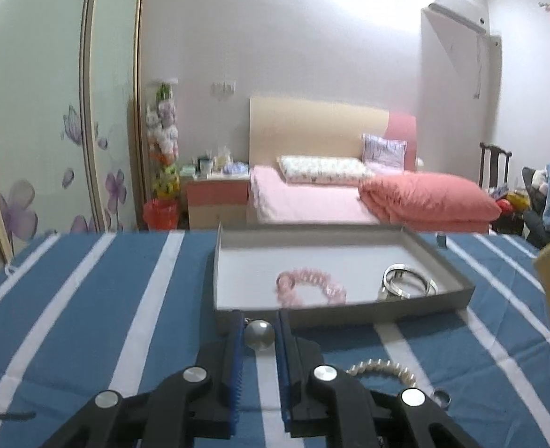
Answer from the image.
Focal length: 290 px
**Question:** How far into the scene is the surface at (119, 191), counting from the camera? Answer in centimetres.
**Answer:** 169.2 centimetres

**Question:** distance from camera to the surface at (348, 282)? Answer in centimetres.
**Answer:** 36.6 centimetres

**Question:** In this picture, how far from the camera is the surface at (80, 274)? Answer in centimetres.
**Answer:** 34.1 centimetres

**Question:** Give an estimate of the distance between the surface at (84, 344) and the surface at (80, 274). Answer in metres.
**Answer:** 0.151 metres

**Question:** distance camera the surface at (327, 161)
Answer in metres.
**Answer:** 2.123 metres

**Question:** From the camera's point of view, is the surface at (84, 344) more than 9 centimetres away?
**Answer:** Yes

